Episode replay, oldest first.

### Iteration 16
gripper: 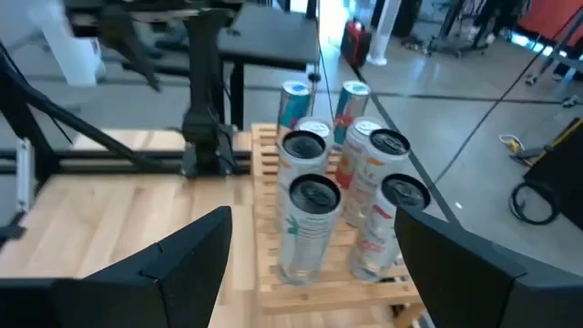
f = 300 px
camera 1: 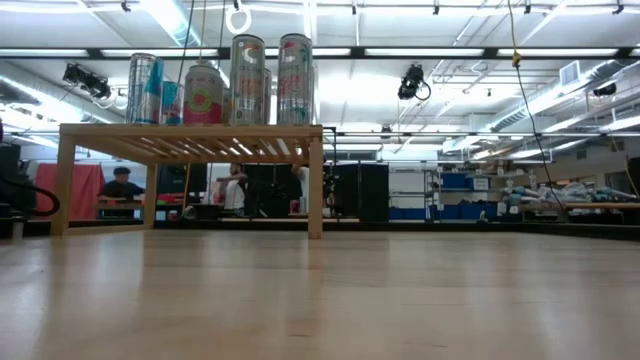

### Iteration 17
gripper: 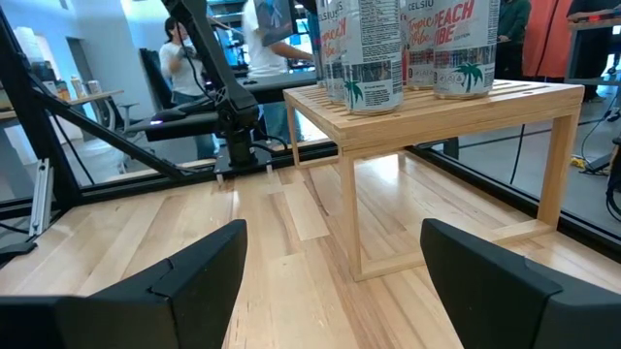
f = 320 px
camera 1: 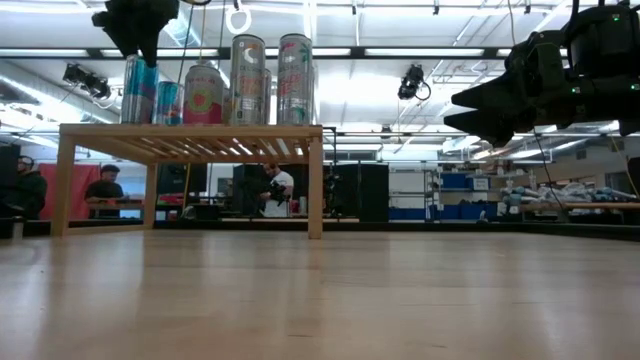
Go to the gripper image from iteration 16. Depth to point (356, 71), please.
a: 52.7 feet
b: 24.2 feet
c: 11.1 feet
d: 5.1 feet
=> c

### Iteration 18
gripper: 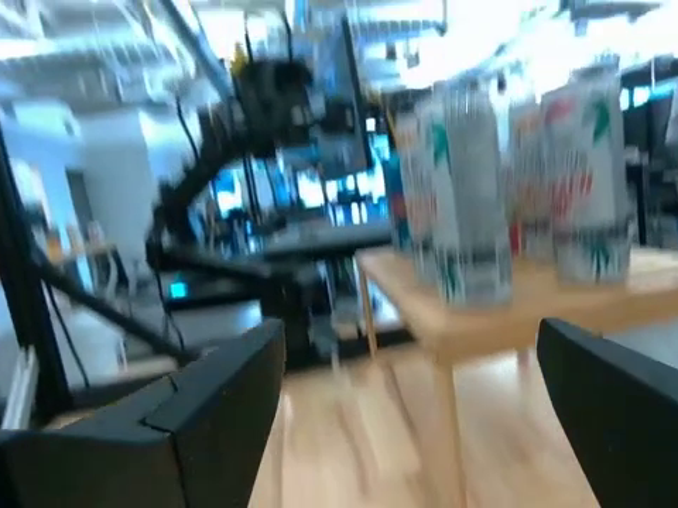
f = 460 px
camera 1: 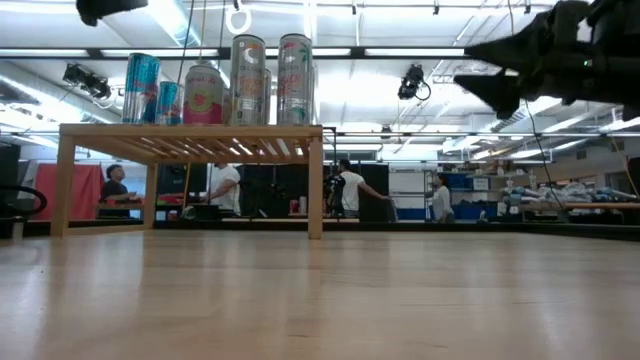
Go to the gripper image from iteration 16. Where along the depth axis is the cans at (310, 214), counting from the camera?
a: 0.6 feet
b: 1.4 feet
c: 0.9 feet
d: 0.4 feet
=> c
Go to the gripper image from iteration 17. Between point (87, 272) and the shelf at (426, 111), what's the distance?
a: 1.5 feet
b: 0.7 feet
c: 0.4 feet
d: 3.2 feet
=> a
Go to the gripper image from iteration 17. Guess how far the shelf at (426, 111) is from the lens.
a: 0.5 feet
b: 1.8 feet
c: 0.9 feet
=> c
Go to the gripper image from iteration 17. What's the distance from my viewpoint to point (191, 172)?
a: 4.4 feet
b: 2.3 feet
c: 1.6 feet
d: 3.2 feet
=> b
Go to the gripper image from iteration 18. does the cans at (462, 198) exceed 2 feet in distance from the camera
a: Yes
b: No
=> b
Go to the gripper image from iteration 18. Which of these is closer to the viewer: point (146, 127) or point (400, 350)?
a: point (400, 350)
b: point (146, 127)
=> a
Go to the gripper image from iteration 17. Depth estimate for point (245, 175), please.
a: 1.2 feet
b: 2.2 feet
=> b
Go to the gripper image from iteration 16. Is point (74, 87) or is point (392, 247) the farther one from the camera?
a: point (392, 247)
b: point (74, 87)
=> b
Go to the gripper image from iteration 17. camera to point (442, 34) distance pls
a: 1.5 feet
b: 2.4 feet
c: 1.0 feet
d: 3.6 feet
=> c
